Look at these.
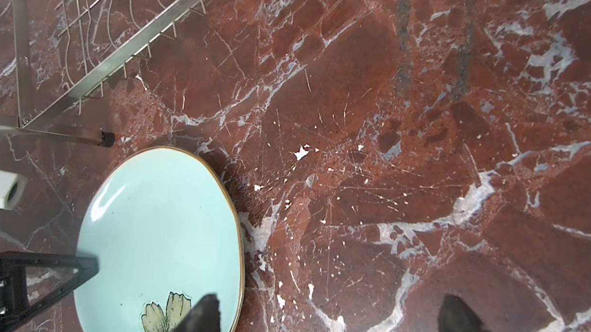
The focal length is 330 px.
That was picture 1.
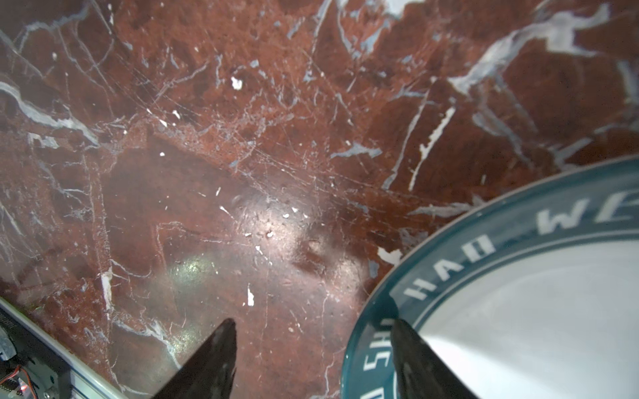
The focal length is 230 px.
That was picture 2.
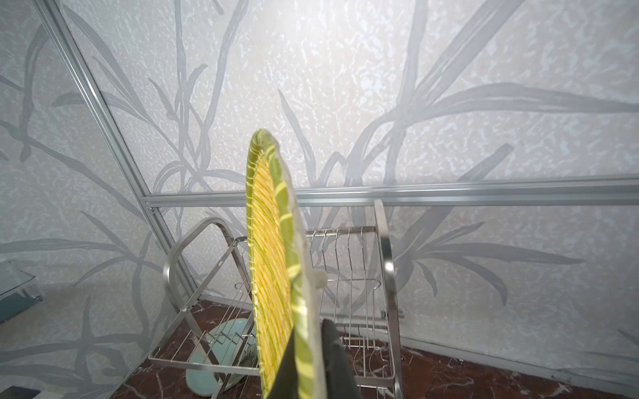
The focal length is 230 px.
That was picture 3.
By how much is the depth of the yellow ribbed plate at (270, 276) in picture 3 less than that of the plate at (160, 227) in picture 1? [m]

0.141

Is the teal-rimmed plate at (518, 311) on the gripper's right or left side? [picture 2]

right

